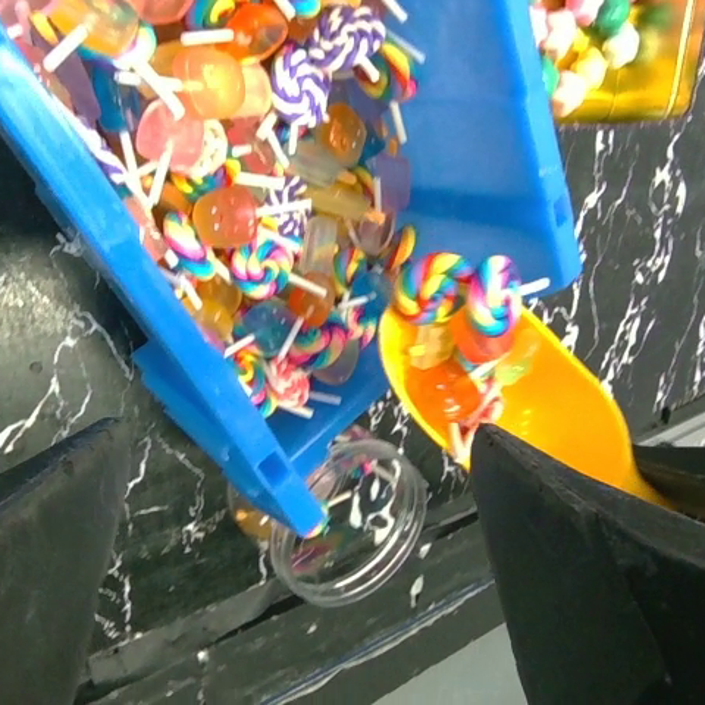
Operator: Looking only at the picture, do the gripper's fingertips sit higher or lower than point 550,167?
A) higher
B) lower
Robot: B
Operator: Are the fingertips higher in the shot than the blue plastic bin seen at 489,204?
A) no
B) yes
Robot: A
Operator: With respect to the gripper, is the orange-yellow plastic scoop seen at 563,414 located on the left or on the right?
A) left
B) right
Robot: B
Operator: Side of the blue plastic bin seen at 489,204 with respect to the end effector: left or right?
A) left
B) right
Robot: B
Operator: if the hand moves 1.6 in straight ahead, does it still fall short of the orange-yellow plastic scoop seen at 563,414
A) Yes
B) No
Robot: A
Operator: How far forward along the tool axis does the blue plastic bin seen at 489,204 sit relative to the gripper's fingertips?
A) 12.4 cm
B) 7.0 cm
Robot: A
